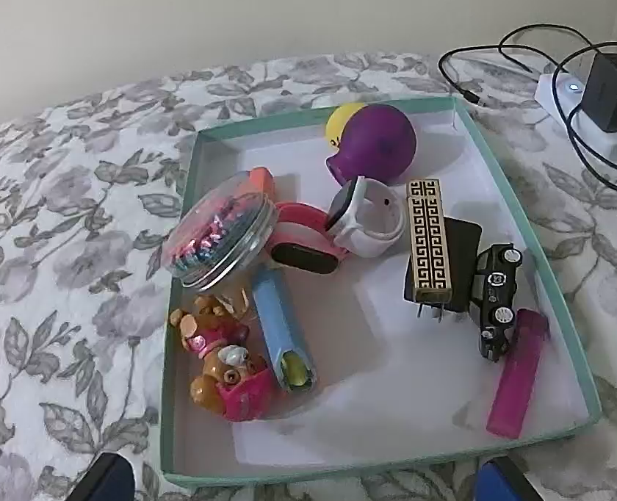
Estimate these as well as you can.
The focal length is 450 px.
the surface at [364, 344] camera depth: 25.7 centimetres
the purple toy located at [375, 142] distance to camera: 30.9 centimetres
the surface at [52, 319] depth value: 30.7 centimetres
